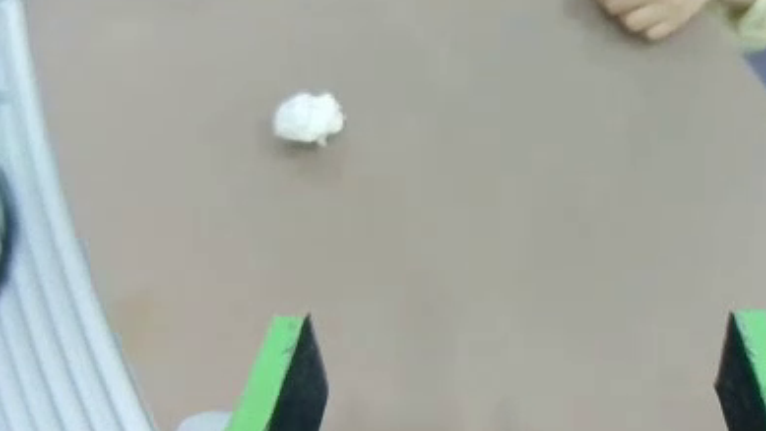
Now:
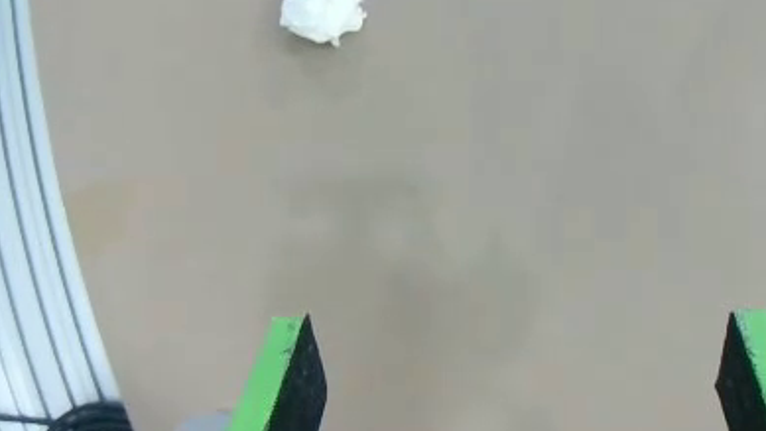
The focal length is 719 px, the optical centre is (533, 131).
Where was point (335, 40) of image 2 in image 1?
[321, 140]
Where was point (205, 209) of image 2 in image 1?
[235, 297]
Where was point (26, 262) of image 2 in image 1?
[75, 398]
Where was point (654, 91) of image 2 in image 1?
[599, 138]
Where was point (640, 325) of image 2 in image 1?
[634, 334]
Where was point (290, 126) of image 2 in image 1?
[297, 218]
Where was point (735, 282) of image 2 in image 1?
[710, 282]
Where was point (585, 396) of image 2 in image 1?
[599, 405]
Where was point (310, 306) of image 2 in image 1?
[338, 365]
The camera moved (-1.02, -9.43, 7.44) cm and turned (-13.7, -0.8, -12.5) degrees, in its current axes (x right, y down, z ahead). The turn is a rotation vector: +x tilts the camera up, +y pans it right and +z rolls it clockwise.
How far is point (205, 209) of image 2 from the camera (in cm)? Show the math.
Match in image 1: (235, 297)
Lens distortion: too large to triangulate
Estimated depth ≈ 42.2 cm
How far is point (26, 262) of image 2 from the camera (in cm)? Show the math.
Match in image 1: (75, 398)
Lens distortion: too large to triangulate
Estimated depth ≈ 50.0 cm
